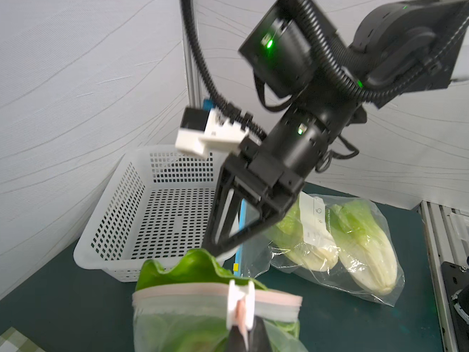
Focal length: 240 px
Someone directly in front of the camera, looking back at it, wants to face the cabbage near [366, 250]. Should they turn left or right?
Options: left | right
left
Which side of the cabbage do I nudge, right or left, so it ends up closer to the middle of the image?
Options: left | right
right
